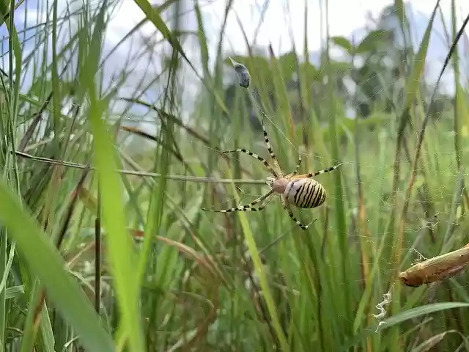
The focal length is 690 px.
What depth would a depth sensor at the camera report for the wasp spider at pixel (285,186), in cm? Somewhere near 20.0 centimetres.
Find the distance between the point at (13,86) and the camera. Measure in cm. 15.4 centimetres or so.
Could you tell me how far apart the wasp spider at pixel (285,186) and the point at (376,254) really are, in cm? ~3.5 centimetres
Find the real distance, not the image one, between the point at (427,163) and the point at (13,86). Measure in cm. The distance is about 11.1 centimetres.
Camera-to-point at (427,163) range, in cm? Estimated at 19.1 centimetres.
